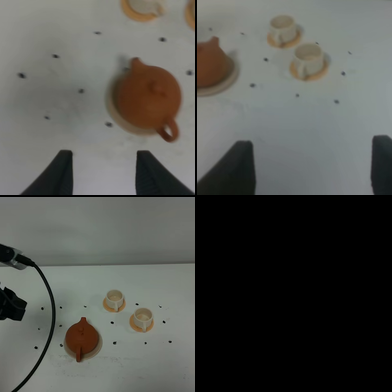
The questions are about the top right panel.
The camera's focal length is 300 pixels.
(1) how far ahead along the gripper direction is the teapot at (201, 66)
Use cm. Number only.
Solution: 39.0
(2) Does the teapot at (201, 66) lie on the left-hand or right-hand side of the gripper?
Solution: left
